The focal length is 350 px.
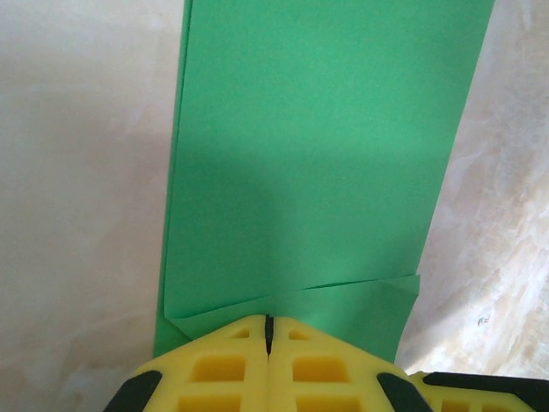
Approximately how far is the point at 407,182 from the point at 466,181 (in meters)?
0.040

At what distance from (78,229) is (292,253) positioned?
52mm

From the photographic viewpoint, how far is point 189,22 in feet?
0.207

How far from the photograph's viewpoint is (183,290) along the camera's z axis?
0.252ft

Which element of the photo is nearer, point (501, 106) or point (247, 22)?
point (247, 22)

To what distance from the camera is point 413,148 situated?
112mm

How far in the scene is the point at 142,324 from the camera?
0.240 ft

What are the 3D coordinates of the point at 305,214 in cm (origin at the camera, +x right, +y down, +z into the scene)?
(0.8, 0.2, 9.2)

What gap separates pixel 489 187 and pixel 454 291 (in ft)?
0.161

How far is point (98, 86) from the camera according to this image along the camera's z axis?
57mm

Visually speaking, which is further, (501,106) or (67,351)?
(501,106)

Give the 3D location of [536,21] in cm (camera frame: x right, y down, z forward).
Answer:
(10.1, -7.1, 13.6)

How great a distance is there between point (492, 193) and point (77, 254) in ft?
0.532

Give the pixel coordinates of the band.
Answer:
[317, 153]

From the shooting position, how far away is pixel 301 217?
0.092 meters

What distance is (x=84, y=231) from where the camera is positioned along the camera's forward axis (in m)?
0.062

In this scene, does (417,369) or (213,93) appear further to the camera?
(417,369)

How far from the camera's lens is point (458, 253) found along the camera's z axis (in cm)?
15.1
